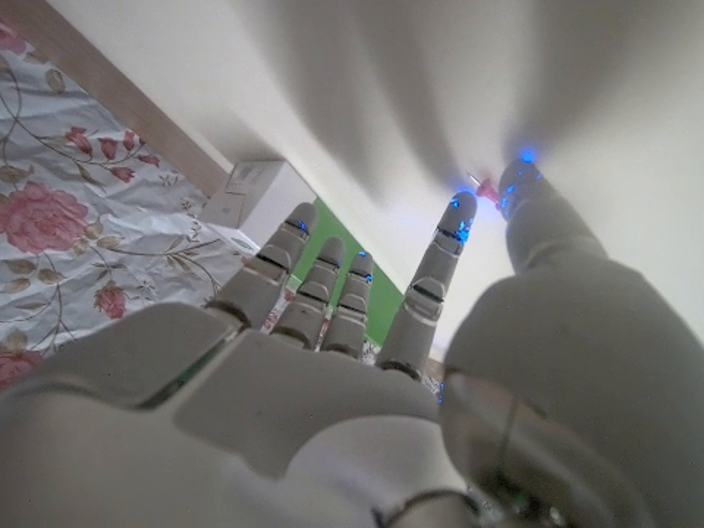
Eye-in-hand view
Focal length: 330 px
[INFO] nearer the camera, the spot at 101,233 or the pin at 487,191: The pin at 487,191.
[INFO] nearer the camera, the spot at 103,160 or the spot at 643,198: The spot at 643,198.
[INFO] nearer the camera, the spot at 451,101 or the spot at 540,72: The spot at 540,72.
